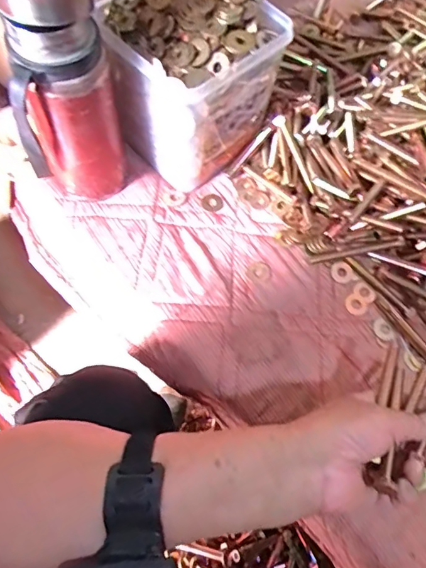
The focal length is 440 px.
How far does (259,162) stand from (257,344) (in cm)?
22.1

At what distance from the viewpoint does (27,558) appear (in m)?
0.303

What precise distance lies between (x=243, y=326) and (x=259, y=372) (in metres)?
0.048

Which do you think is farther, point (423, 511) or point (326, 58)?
point (326, 58)

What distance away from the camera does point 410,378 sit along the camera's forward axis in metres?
0.374

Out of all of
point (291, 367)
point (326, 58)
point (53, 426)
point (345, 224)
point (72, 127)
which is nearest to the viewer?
point (53, 426)

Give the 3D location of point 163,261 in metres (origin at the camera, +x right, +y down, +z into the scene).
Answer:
(-0.052, -0.024, 0.466)

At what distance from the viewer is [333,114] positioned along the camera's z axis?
1.654 feet

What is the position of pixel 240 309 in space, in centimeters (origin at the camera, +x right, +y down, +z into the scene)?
(2.9, 2.6, 45.6)

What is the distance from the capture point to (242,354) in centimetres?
43.8

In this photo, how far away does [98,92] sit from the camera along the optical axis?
0.369 metres

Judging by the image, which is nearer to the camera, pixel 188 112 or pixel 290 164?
pixel 188 112

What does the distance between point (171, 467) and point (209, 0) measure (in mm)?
386

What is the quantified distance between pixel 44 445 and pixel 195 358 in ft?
0.528

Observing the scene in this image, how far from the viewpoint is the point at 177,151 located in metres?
0.455

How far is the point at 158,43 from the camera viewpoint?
39.3 centimetres

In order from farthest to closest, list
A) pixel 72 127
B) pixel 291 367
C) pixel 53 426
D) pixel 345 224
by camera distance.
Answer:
1. pixel 345 224
2. pixel 291 367
3. pixel 72 127
4. pixel 53 426

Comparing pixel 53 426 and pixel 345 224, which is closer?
pixel 53 426

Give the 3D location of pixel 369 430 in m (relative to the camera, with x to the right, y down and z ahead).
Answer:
(0.110, 0.102, 0.309)

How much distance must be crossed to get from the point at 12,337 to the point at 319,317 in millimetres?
670

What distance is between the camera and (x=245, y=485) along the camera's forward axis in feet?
0.952

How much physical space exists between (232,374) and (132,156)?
0.274m

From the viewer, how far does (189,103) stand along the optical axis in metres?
0.378
